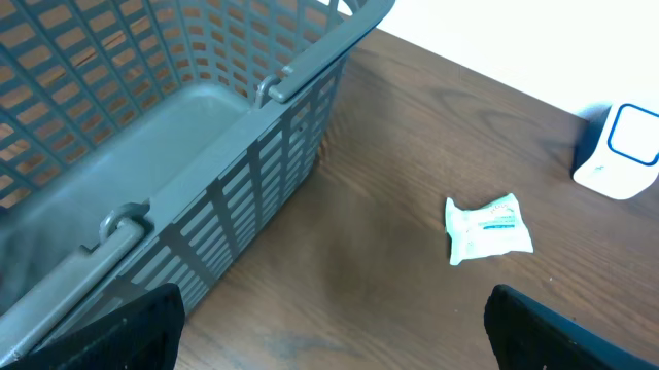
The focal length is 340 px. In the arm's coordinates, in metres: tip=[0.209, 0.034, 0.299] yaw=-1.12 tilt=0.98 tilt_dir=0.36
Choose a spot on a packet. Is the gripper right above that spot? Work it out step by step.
Packet: at (488, 231)
Where the gripper would land: (293, 355)
Error right in the picture ≈ 0.241 m
Error up in the picture ≈ 0.144 m
Picture right, in the arm's axes = (cos(yaw), sin(yaw)) = (cos(-1.12), sin(-1.12)) = (0.436, -0.900)
Picture up, in the arm's axes = (-sin(yaw), cos(yaw)) = (0.900, 0.436)
Move = error right × picture right + error up × picture up = 0.241 × (0.436, -0.900) + 0.144 × (0.900, 0.436) = (0.235, -0.154) m
Target = tip + move = (0.209, 0.034) + (0.235, -0.154) = (0.444, -0.120) m
Length of the move = √(0.235² + (-0.154)²) = 0.281 m
Lined up (within 0.02 m)? 0.281 ≥ 0.02, so no
